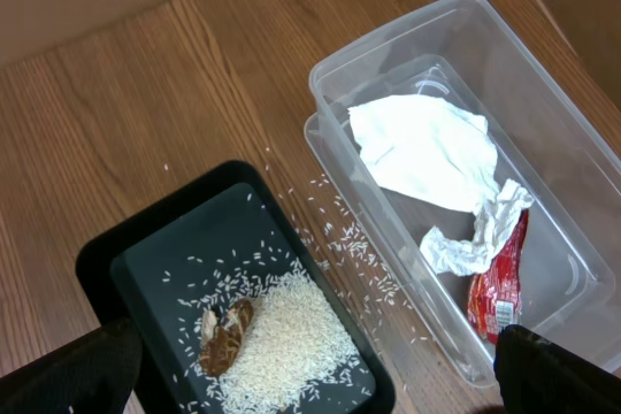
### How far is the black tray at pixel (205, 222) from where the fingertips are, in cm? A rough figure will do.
31

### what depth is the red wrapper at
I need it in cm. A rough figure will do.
36

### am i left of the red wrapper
Yes.

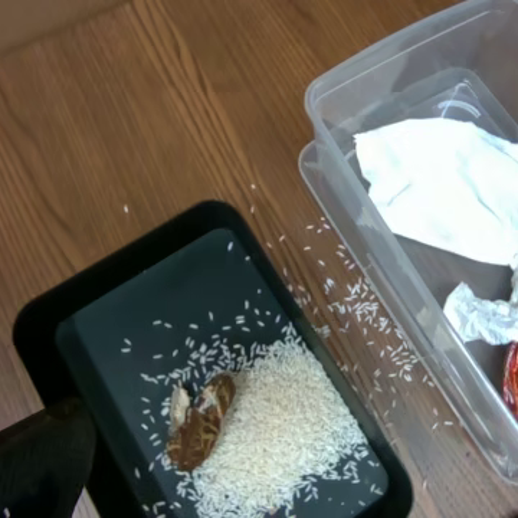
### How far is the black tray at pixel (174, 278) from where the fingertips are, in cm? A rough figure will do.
31

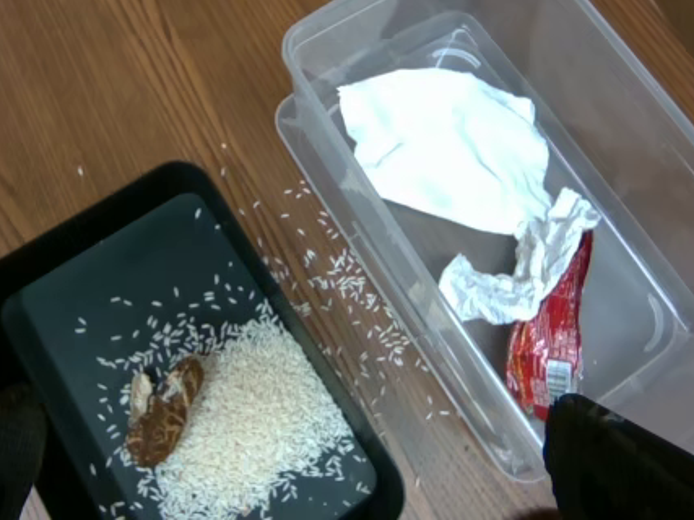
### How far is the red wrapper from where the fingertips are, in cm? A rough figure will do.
32

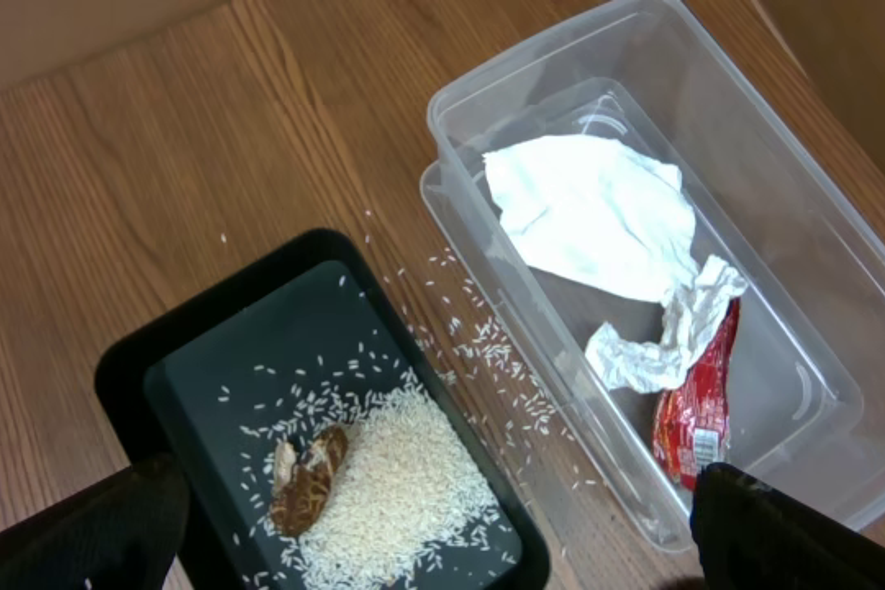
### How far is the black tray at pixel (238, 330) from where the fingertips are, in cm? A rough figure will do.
32

